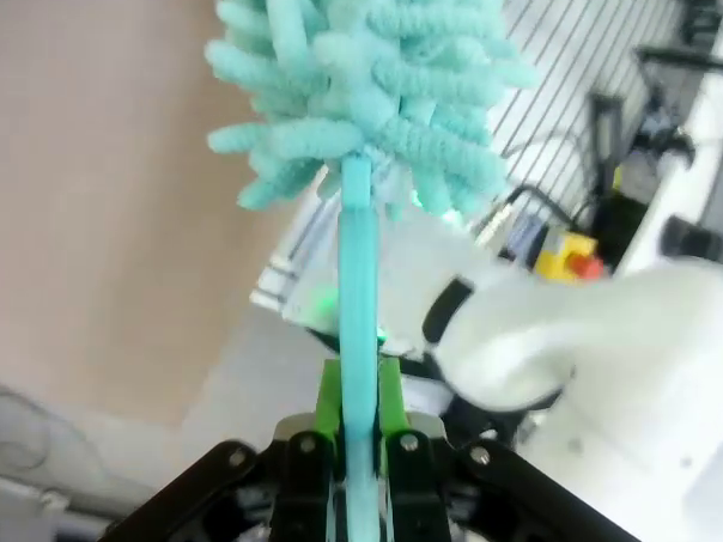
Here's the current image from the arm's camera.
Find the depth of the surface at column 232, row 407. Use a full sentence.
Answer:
From the viewpoint of this photo, the surface at column 232, row 407 is 133.6 cm away.
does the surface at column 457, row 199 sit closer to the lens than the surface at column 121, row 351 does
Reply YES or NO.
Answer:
YES
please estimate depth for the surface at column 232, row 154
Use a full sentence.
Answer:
The surface at column 232, row 154 sits 26.1 cm from the camera.
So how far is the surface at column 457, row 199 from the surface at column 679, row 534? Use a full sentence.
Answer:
The segment joining the surface at column 457, row 199 and the surface at column 679, row 534 has a length of 25.7 cm.
